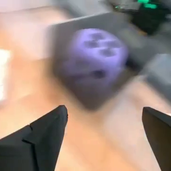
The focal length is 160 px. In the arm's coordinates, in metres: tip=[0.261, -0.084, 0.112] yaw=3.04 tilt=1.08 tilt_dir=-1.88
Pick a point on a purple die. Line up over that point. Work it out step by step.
Purple die: pixel (92, 62)
Where the gripper would land: (63, 158)
Gap right in the image ≈ 0.013 m
Gap up in the image ≈ 0.113 m
Image right, in the arm's axes = (cos(yaw), sin(yaw)) = (cos(3.04), sin(3.04)) = (-0.995, 0.101)
Image up, in the arm's axes = (-sin(yaw), cos(yaw)) = (-0.101, -0.995)
Move = gap right × image right + gap up × image up = 0.013 × (-0.995, 0.101) + 0.113 × (-0.101, -0.995) = (-0.024, -0.111) m
New position = tip + move = (0.261, -0.084) + (-0.024, -0.111) = (0.237, -0.195) m
Distance to move = √((-0.024)² + (-0.111)²) = 0.114 m
Lined up to begin with (within 0.02 m)? 0.114 ≥ 0.02, so no
